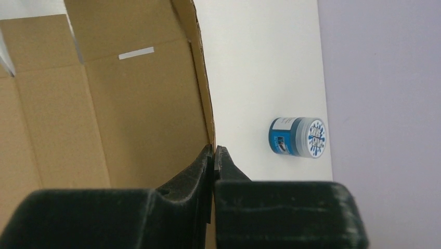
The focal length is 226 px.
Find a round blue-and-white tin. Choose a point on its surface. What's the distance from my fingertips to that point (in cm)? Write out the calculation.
Where the fingertips would meet: at (216, 152), depth ~ 14.9 cm
Round blue-and-white tin: at (297, 137), depth ~ 33.5 cm
Ahead = object depth - fingertip depth = 33.5 - 14.9 = 18.6 cm
Right of the fingertips ~ 11.4 cm
Down from the fingertips ~ 0.2 cm
Distance = sqrt(ahead**2 + right**2 + down**2) = sqrt(18.6**2 + 11.4**2 + 0.2**2) = 21.8 cm
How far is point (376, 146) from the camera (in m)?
0.448
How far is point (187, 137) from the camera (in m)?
0.188
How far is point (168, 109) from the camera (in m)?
0.191
